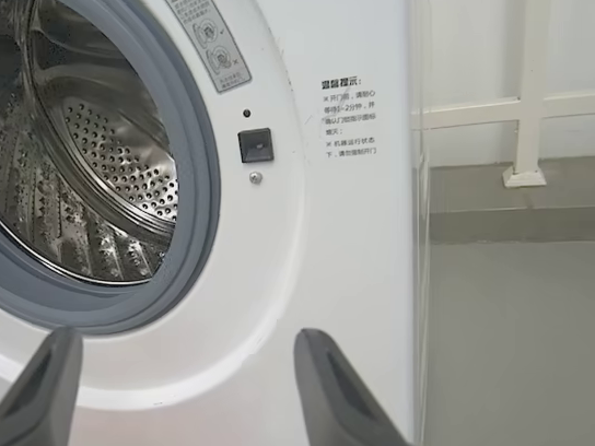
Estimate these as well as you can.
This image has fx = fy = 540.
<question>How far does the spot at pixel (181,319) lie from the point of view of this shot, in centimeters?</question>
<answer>From the lens, the spot at pixel (181,319) is about 44.8 cm away.</answer>
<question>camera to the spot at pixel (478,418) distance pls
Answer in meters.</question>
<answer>The range from the camera to the spot at pixel (478,418) is 0.729 m.</answer>
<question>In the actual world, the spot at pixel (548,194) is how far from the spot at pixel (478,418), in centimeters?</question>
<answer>The distance of the spot at pixel (548,194) from the spot at pixel (478,418) is about 52.2 cm.</answer>
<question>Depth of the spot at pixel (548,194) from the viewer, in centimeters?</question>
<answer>The z-distance from the camera to the spot at pixel (548,194) is 109.6 cm.</answer>
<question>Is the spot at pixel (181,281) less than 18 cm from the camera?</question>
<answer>No.</answer>
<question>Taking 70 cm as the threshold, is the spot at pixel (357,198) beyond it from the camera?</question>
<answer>No.</answer>
